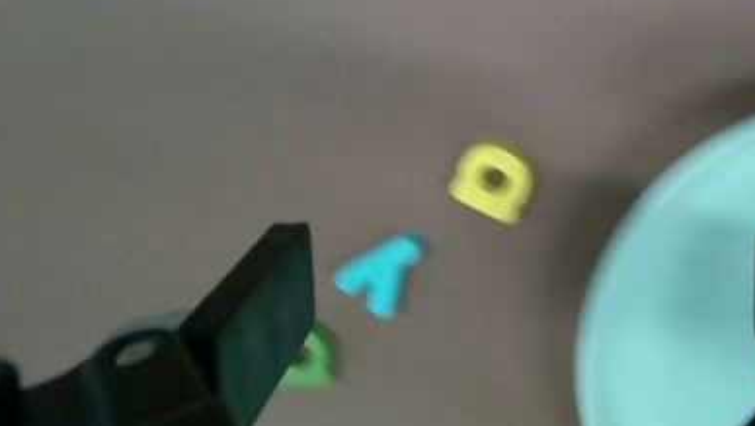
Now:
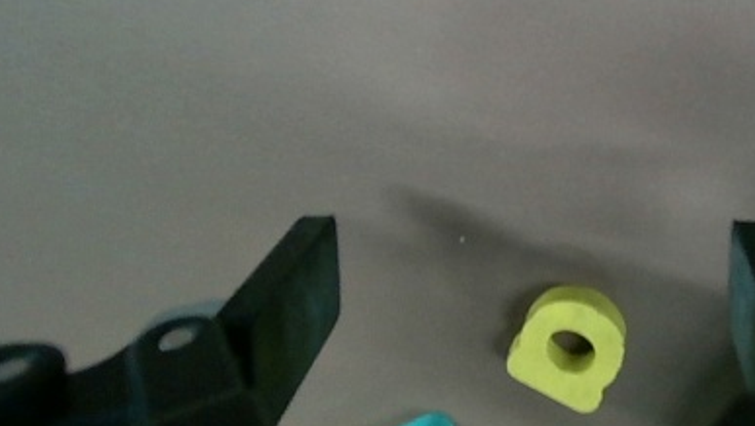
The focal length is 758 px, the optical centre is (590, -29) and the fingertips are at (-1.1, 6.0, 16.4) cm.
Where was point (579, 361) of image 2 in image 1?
[500, 188]
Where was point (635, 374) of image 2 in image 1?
[541, 199]
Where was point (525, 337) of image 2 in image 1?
[461, 170]
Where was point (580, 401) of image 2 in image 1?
[504, 216]
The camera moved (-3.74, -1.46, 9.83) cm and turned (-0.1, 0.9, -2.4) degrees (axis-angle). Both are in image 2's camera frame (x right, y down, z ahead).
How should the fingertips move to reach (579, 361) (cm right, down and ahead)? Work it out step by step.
In image 1: (500, 188)
Lens distortion: small
Corrected for the turn = (500, 188) rotated by (0.1, -0.9, 2.4) degrees = (479, 183)
Parallax in y = 183 − 361 = -178 px
Pixels from centre = 183 − (-29) = 212 px
Depth = (focal length × move down − pixels from centre × move ahead) ÷ parallax = (758 × (-1.46) − 212 × 9.83) ÷ (-178) = (-1106.68 − 2083.96) ÷ (-178) = -3190.64 ÷ (-178) = 17.9 cm
Right of the camera = (x − centre x) × depth ÷ focal length = (579 − 590) × 17.9 ÷ 758 = -0.3 cm
Down from the camera = (y − centre y) × depth ÷ focal length = (361 − (-29)) × 17.9 ÷ 758 = 9.2 cm
From the fingertips = (right, down, depth) − fingertips = (-0.3, 9.2, 17.9) − (-1.1, 6.0, 16.4) = (0.8, 3.2, 1.5) cm
If I closed now, would that point be between the fingertips? no
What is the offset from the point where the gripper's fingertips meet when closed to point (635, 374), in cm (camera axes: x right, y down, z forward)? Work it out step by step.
In image 1: (541, 199)
Lens distortion: small
Corrected for the turn = (541, 199) rotated by (0.1, -0.9, 2.4) degrees = (520, 195)
Parallax in y = 195 − 374 = -179 px
Pixels from centre = 195 − (-29) = 224 px
Depth = (focal length × move down − pixels from centre × move ahead) ÷ parallax = (758 × (-1.46) − 224 × 9.83) ÷ (-179) = (-1106.68 − 2201.92) ÷ (-179) = -3308.6 ÷ (-179) = 18.5 cm
Right of the camera = (x − centre x) × depth ÷ focal length = (635 − 590) × 18.5 ÷ 758 = 1.1 cm
Down from the camera = (y − centre y) × depth ÷ focal length = (374 − (-29)) × 18.5 ÷ 758 = 9.8 cm
From the fingertips = (right, down, depth) − fingertips = (1.1, 9.8, 18.5) − (-1.1, 6.0, 16.4) = (2.2, 3.8, 2.1) cm
If I closed now, would that point be between the fingertips? no
